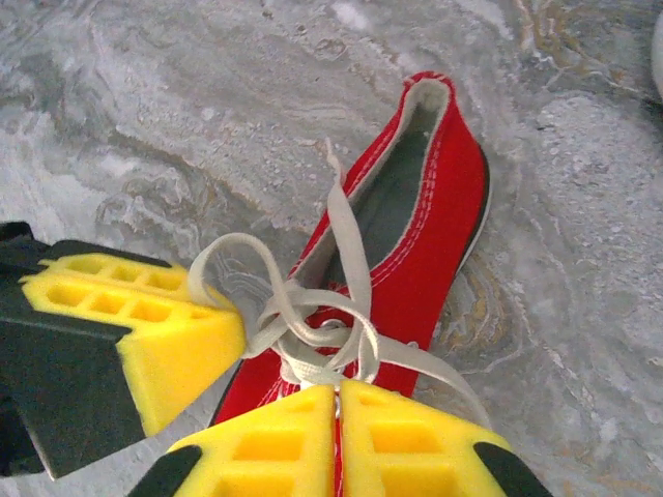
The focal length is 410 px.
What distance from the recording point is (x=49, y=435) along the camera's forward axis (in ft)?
0.374

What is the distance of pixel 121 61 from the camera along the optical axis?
1.073 ft

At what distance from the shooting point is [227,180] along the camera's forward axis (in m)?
0.258

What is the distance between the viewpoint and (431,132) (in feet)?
0.485

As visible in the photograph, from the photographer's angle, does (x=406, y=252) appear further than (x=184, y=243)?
No

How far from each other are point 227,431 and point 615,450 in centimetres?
16.4

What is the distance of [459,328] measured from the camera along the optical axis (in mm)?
189

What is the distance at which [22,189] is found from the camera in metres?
0.330

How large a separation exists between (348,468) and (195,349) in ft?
0.249

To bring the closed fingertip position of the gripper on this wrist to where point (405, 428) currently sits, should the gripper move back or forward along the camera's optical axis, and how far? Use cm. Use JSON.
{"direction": "back", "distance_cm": 2.2}

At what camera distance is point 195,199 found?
0.865 feet

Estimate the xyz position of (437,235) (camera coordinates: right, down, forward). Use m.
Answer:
(0.039, -0.005, 0.150)

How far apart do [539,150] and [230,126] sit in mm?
187

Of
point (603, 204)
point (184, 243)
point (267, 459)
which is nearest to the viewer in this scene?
point (267, 459)

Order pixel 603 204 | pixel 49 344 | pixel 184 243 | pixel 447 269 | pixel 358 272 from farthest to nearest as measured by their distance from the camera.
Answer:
pixel 184 243 → pixel 603 204 → pixel 447 269 → pixel 358 272 → pixel 49 344

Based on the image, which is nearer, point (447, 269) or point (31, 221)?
point (447, 269)

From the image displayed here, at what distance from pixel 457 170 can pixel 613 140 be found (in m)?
0.092

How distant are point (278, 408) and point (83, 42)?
1.332 ft

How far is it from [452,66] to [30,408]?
9.33 inches

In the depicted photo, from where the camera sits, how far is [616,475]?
0.511 ft

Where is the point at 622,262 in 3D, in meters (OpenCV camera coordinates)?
(0.125, 0.006, 0.173)

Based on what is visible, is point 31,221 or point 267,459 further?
point 31,221

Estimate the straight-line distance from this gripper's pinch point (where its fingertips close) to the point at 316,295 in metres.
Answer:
0.040

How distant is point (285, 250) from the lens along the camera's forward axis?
0.759 feet

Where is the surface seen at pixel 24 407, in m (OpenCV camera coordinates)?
(-0.084, 0.043, 0.110)

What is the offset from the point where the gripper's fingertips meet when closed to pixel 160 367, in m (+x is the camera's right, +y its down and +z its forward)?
(-0.050, -0.002, 0.021)

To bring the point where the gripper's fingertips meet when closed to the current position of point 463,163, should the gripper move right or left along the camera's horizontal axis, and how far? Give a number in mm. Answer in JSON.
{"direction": "right", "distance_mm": 49}
